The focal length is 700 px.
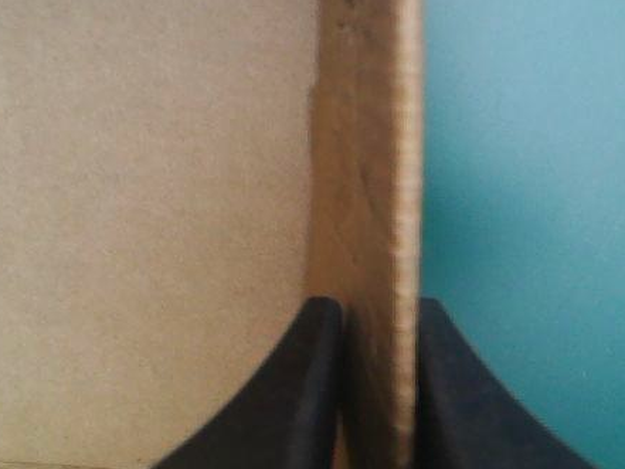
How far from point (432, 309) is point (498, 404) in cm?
2.9

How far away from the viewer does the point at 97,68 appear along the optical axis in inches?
6.93

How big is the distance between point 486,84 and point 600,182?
40 millimetres

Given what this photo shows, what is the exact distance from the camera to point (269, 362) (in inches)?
3.83

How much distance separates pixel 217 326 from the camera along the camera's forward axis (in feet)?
0.62

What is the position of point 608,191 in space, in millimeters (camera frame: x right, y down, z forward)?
(80, -11, 184)

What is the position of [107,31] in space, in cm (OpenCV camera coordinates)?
(-5.1, -5.0, 17.3)

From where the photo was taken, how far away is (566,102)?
0.590ft

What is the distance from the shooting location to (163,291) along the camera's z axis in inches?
7.43

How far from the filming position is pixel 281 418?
84mm

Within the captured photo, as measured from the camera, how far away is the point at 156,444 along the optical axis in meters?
0.20

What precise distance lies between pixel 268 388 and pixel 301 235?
0.303 feet

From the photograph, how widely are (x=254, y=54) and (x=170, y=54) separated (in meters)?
0.02

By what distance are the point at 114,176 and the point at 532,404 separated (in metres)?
0.13

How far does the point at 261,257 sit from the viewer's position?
184mm

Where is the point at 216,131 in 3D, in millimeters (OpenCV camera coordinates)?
(-24, -26, 177)

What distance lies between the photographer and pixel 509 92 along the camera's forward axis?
0.593ft
